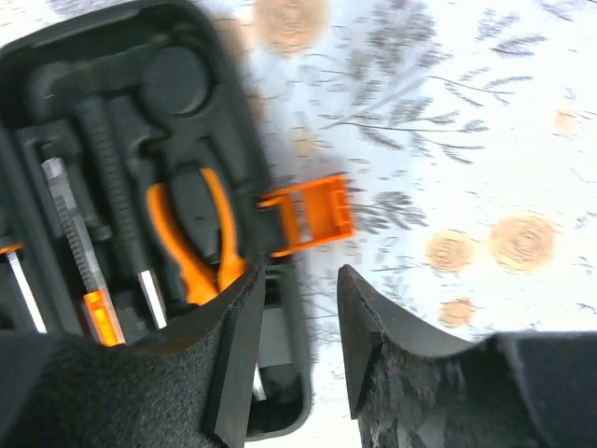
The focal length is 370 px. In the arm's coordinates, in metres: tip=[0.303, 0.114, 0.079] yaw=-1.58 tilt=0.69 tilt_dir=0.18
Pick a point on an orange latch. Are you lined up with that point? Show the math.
Orange latch: at (328, 219)
Where the gripper would land if lowered straight down: (318, 239)
Error right in the picture: about 0.006 m
Error up in the picture: about 0.010 m
Picture right, in the arm's axes = (cos(yaw), sin(yaw)) = (cos(-1.58), sin(-1.58)) = (-0.009, -1.000)
Picture up, in the arm's axes = (-sin(yaw), cos(yaw)) = (1.000, -0.009)
Move = error right * picture right + error up * picture up = 0.006 * (-0.009, -1.000) + 0.010 * (1.000, -0.009) = (0.010, -0.006) m
New position = tip + move = (0.303, 0.114) + (0.010, -0.006) = (0.313, 0.108) m
Length of the move = sqrt(0.010^2 + (-0.006)^2) = 0.012 m
Lined up (within 0.02 m)? 0.012 < 0.02, so yes
